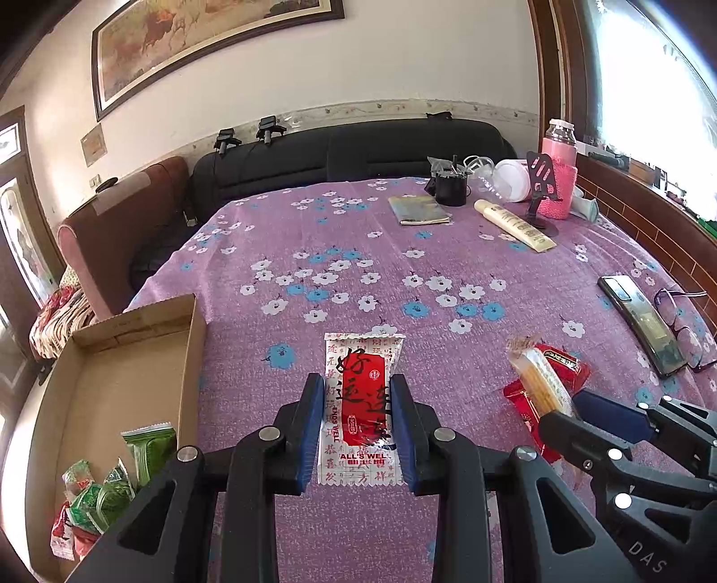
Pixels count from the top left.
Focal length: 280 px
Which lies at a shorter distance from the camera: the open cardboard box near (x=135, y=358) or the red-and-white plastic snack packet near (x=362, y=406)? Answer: the red-and-white plastic snack packet
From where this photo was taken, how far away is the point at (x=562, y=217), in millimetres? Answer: approx. 377 millimetres
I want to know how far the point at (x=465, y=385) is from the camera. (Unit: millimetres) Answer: approx. 186 millimetres
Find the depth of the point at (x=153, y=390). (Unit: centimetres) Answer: approx. 19.4 centimetres
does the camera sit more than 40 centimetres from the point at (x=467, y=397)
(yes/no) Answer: no
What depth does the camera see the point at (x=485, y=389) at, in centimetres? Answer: approx. 17.9 centimetres
